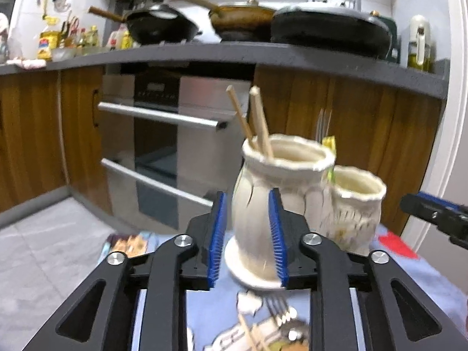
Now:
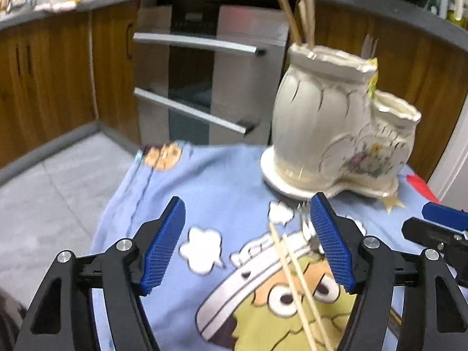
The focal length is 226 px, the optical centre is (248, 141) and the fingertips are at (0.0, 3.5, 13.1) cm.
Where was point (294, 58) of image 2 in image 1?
[247, 161]
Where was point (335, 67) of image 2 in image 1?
[289, 172]
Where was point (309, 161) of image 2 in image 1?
[271, 255]
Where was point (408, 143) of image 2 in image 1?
[374, 220]
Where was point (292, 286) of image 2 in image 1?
out of view
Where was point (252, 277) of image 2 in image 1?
out of view
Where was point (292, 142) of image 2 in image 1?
[253, 239]
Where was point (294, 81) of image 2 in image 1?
[248, 184]
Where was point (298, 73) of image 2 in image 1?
[252, 176]
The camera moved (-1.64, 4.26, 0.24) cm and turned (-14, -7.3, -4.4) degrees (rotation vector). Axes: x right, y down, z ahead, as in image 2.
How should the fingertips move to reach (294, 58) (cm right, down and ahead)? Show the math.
Same point in image 1: (247, 161)
Lens distortion: too large to triangulate
Depth by eye ≈ 18.2 cm
Right of the camera ≈ 3.9 cm
Down from the camera ≈ -7.1 cm
Offset = (right, down, depth) − fingertips = (3.9, -7.1, 18.2) − (0.0, 3.5, 13.1) = (3.9, -10.6, 5.1) cm
Between the fingers? no
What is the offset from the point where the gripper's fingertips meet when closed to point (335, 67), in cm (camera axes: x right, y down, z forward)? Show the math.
Same point in image 1: (289, 172)
Lens distortion: too large to triangulate
Depth by eye ≈ 15.9 cm
Right of the camera ≈ 6.7 cm
Down from the camera ≈ -5.7 cm
Offset = (right, down, depth) − fingertips = (6.7, -5.7, 15.9) − (0.0, 3.5, 13.1) = (6.7, -9.2, 2.8) cm
Between the fingers? no
